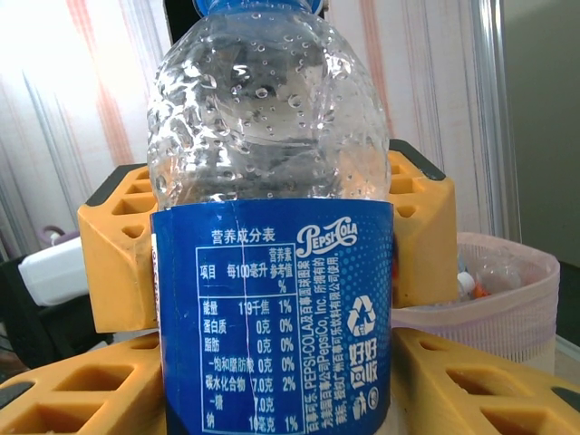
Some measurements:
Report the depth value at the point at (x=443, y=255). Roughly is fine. Approximately 3 inches
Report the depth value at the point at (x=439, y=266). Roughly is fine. Approximately 3 inches
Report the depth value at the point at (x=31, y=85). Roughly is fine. Approximately 25 inches
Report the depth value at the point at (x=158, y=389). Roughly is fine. Approximately 3 inches
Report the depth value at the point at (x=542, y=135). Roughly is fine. Approximately 93 inches
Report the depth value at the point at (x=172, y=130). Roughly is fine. Approximately 3 inches
